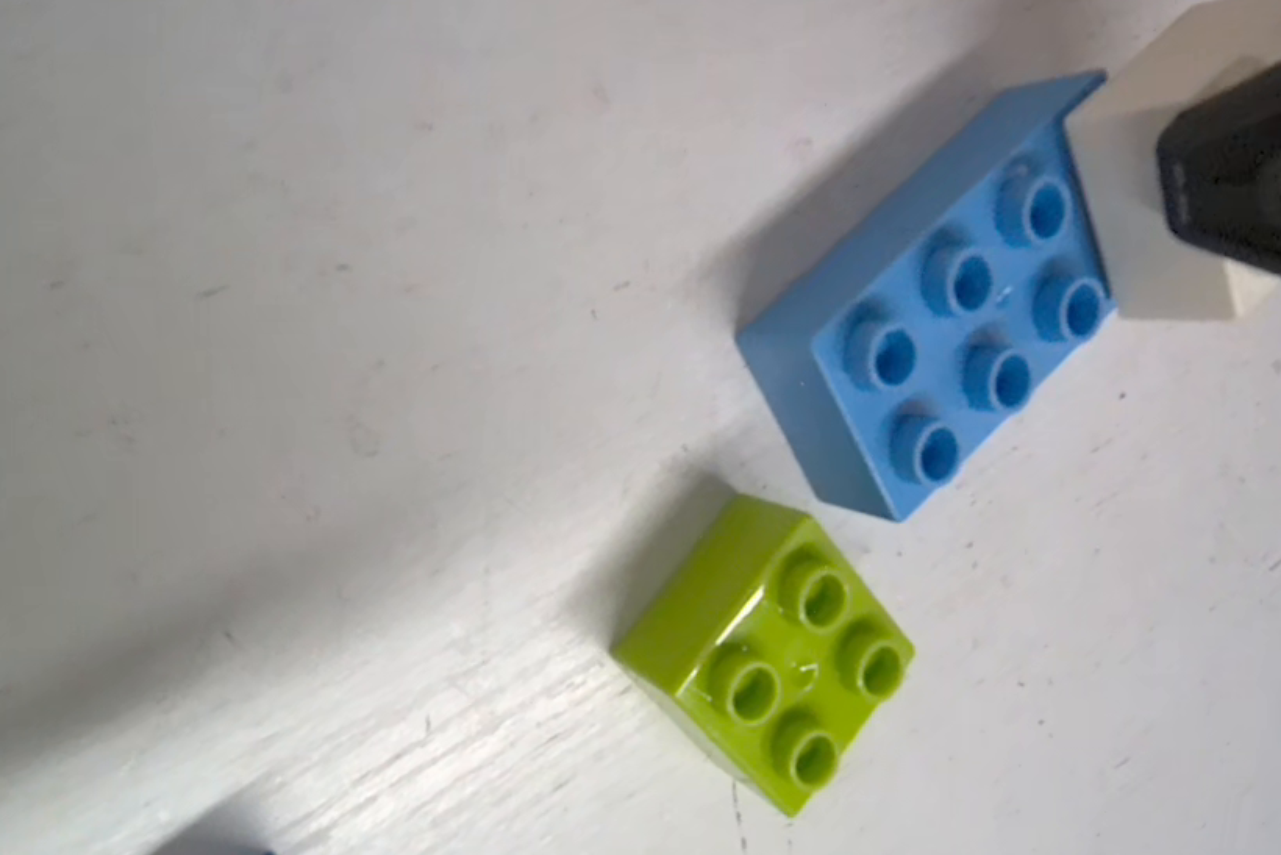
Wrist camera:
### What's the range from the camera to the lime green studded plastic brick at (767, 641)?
around 5.8 in

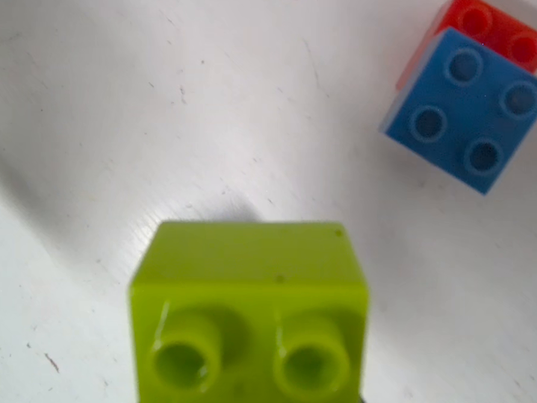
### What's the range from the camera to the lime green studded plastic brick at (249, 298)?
around 2.4 in

